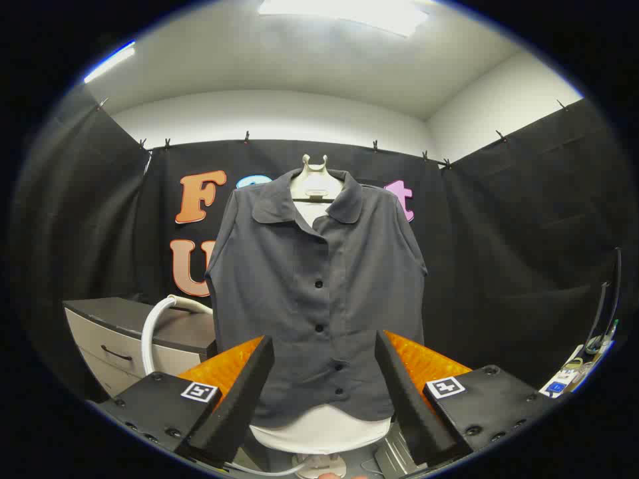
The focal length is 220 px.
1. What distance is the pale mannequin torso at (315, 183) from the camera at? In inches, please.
It's roughly 19.4 in from the lens.
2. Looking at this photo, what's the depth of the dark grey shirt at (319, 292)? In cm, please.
Its depth is about 38.9 cm.
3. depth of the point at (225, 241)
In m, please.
About 0.403 m.
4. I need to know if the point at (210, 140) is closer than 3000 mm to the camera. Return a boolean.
true
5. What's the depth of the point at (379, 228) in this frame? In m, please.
It's 0.458 m away.
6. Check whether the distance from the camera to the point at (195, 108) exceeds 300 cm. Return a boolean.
false
